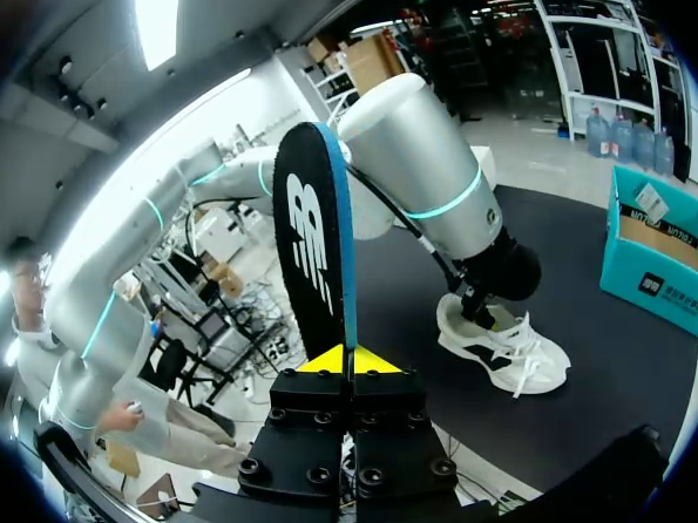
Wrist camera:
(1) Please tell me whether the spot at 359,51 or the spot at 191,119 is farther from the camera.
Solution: The spot at 191,119.
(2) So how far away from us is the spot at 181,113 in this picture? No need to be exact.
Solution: 10 feet.
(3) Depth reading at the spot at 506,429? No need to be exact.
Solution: 1 foot.
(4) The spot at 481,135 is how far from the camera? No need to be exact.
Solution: 9 feet.
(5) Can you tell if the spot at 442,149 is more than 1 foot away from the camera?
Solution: No.
